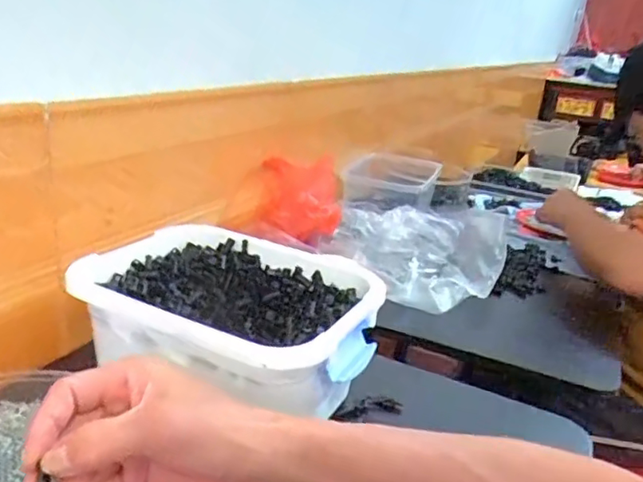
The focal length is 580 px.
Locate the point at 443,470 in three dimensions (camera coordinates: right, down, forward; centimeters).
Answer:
(7.5, 14.0, 35.1)

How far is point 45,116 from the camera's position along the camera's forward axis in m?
0.511

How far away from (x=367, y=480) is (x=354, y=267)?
243 mm

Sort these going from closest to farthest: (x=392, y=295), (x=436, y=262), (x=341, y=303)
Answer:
(x=341, y=303), (x=392, y=295), (x=436, y=262)

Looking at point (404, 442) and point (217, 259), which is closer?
point (404, 442)

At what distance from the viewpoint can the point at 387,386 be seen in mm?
580

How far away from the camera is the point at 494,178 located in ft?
5.914

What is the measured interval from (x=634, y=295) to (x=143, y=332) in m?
0.684

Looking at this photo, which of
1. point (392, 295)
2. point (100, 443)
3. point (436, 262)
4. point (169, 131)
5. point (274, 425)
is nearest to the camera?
point (100, 443)

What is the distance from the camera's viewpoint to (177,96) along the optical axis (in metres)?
0.657

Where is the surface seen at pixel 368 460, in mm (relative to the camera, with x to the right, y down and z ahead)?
(28, 132, 346)

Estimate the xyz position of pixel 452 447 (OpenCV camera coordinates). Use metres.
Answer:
(0.083, 0.130, 0.364)

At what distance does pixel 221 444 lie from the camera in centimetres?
31.4

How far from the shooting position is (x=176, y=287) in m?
0.566

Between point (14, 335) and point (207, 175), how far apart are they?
30.9 cm

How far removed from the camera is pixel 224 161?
780 mm

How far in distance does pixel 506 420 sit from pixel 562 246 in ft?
1.778

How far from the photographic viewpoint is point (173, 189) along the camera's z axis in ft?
2.361

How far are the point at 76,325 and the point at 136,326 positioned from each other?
16.6cm

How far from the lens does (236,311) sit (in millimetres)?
558

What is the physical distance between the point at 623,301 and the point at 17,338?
76.8cm

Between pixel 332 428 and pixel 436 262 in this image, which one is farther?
pixel 436 262

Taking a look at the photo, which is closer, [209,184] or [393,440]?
[393,440]
